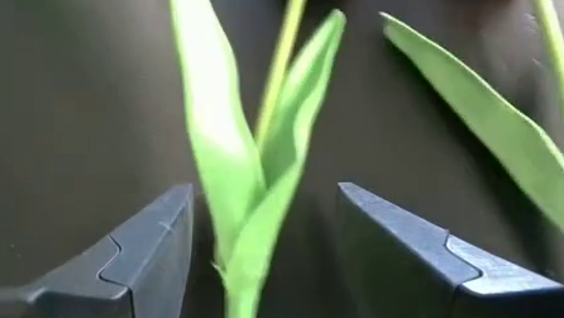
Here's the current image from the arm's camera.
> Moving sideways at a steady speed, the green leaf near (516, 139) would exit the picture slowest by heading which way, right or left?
left
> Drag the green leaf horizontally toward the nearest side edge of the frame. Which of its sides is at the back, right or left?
left
